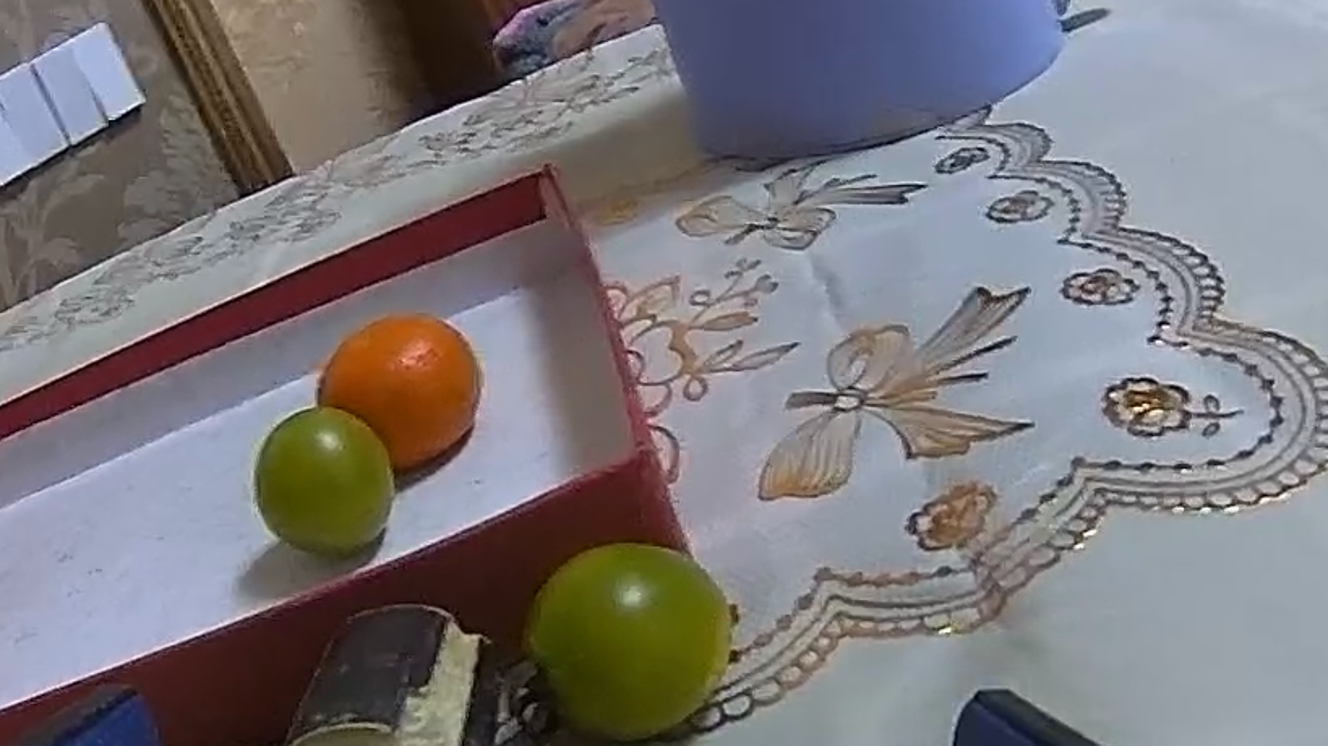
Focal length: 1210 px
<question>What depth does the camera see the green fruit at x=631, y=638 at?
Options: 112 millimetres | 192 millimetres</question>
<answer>192 millimetres</answer>
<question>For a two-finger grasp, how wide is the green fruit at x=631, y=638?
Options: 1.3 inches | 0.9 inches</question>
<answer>1.3 inches</answer>
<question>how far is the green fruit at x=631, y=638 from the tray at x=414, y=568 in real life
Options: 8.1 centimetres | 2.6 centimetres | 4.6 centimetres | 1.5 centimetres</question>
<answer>4.6 centimetres</answer>
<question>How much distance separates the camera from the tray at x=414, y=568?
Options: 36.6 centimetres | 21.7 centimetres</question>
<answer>21.7 centimetres</answer>
